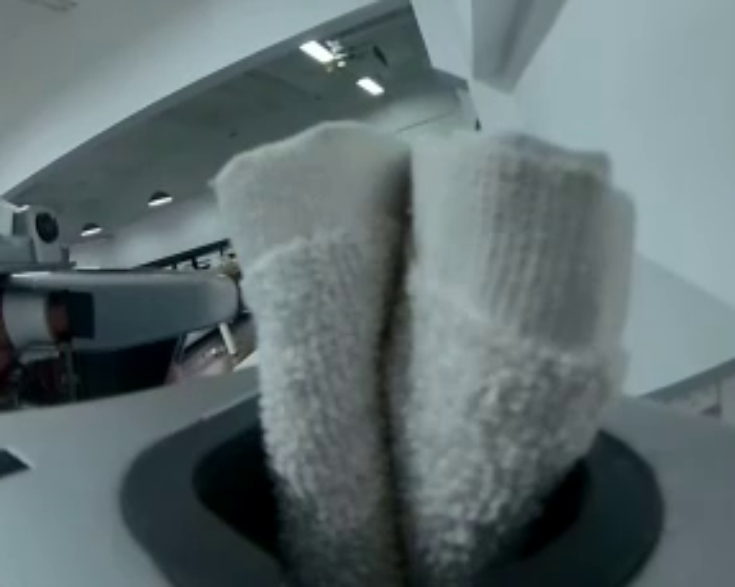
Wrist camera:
Q1. How far off is point (380, 32) from point (42, 165)? Report lengths in m.
A1. roughly 3.73 m

Q2. Distance of point (42, 165) from the lens? Report lengths in m.
A2. About 2.88 m.

Q3. I want to know how far point (380, 32) is from the camera. Report lengths in m.
A3. 3.59 m from the camera.

Q4. What's the range from the camera to point (362, 1)? Report lengths in m.
A4. About 1.79 m from the camera.

